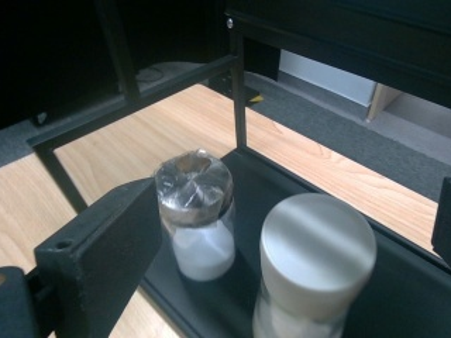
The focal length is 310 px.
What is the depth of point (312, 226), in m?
0.14
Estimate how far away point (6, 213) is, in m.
0.33
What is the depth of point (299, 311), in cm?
13.7
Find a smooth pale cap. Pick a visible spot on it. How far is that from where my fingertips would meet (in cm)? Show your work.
Where the fingertips would meet: pixel (294, 187), depth ≈ 11.2 cm
Smooth pale cap: pixel (317, 237), depth ≈ 14.0 cm
Ahead = object depth − fingertip depth = 14.0 − 11.2 = 2.8 cm
Right of the fingertips ≈ 1.3 cm
Down from the fingertips ≈ 2.4 cm
Straight-line distance = √(ahead² + right² + down²) = √(2.8² + 1.3² + 2.4²) = 3.9 cm
